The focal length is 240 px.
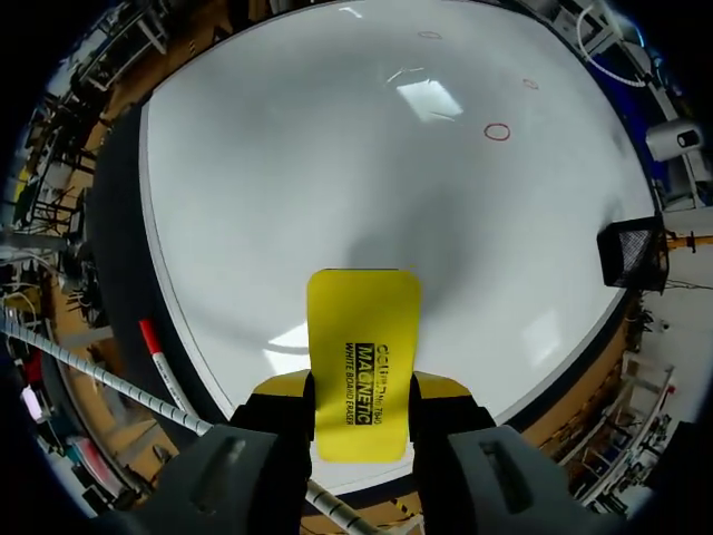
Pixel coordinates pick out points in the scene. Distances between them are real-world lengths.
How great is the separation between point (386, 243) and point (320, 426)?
127 millimetres

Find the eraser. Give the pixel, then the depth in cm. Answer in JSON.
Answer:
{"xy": [364, 356], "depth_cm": 9.0}

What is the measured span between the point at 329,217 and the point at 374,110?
106 mm

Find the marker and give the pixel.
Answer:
[156, 353]

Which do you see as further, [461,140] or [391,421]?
[461,140]

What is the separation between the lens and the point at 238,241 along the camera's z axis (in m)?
0.167

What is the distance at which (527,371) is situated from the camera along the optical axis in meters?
0.176

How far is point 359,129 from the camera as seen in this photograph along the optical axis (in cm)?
16.9

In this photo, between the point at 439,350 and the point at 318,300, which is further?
the point at 439,350

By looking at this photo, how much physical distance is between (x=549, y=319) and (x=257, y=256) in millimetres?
273

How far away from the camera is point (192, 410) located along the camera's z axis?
6.49 inches

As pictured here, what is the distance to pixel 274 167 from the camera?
0.549 feet

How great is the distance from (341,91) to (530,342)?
29.4 cm

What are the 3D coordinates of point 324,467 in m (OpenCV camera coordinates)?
(-0.037, 0.191, 0.169)

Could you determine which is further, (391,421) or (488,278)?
(488,278)

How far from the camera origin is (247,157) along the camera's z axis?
0.547 ft

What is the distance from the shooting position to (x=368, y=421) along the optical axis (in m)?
0.090

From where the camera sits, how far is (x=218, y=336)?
0.548 ft

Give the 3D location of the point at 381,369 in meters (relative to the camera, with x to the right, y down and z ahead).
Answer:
(0.008, 0.039, 0.090)
